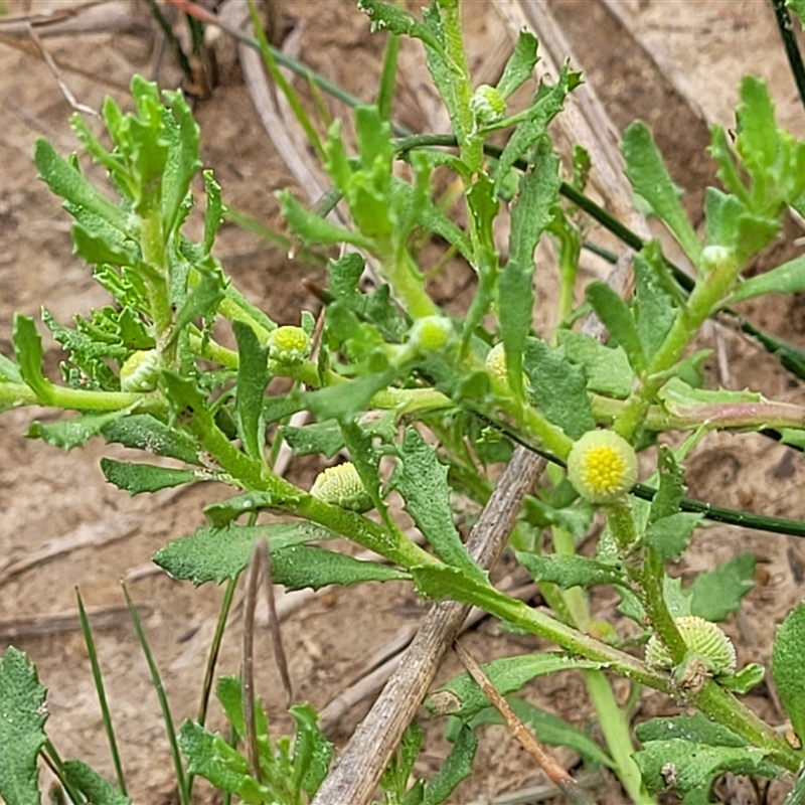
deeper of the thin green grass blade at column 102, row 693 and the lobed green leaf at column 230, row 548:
thin green grass blade
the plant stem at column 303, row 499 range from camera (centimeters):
15.0
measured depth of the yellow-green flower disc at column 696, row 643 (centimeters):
16.6
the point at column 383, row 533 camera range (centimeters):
15.5
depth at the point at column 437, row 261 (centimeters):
25.7
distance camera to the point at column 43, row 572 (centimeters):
23.8
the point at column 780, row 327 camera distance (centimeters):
23.4
